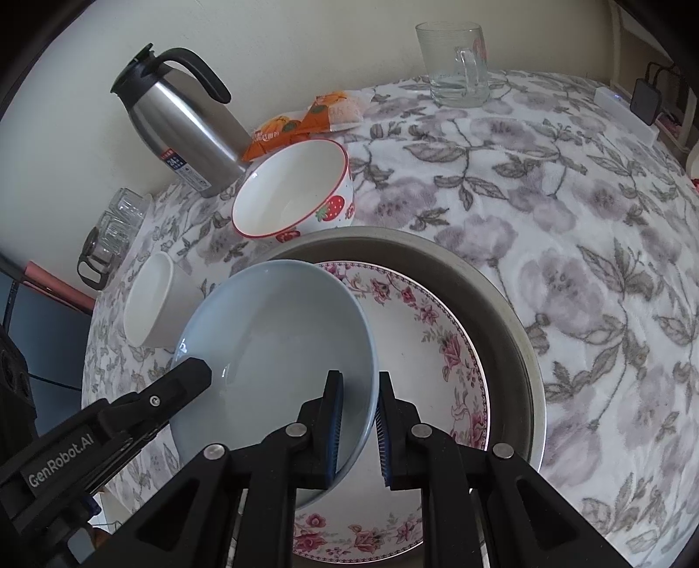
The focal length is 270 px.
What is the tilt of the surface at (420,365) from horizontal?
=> about 29 deg
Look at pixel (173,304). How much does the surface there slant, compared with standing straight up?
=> about 16 deg
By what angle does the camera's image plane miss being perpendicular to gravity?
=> about 32 deg
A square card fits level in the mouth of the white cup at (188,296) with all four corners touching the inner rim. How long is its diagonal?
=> about 4.1 inches
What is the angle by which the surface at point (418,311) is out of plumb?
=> about 42 deg
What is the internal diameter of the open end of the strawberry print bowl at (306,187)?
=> about 4.2 inches
